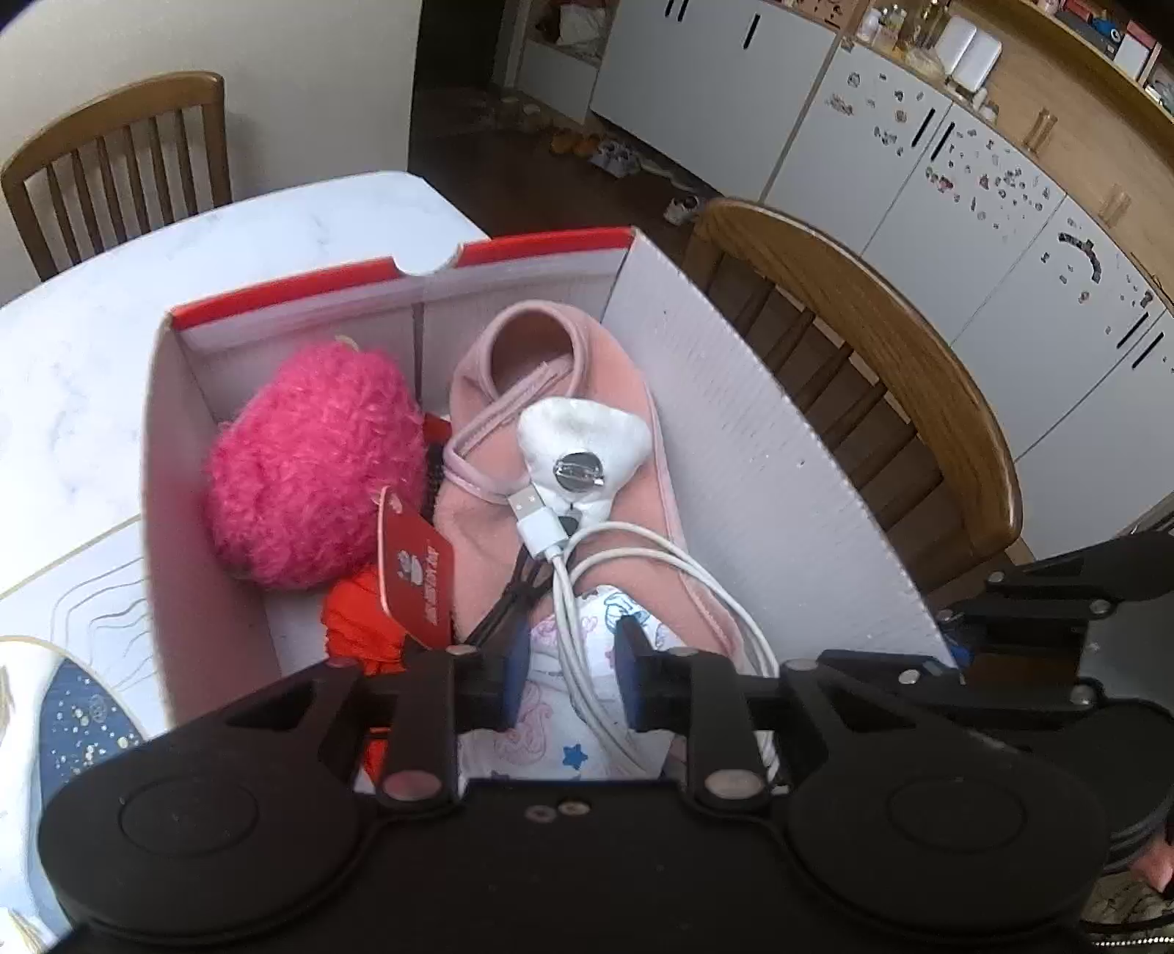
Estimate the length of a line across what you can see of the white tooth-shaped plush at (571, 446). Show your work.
Physical size: about 4.9 cm
Edge pixels: (521, 413), (625, 483)
Apparent size = sqrt((625 - 521)^2 + (483 - 413)^2) = 125 px
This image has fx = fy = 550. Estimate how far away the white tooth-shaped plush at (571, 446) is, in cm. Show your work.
Depth = focal length * physical size / apparent size = 550 * 4.9 / 125 = 21.6 cm
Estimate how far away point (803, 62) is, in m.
1.186
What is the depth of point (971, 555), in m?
0.388
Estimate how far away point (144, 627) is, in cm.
18.6
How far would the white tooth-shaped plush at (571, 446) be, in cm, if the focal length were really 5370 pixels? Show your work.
Depth = focal length * physical size / apparent size = 5370 * 4.9 / 125 = 210.5 cm
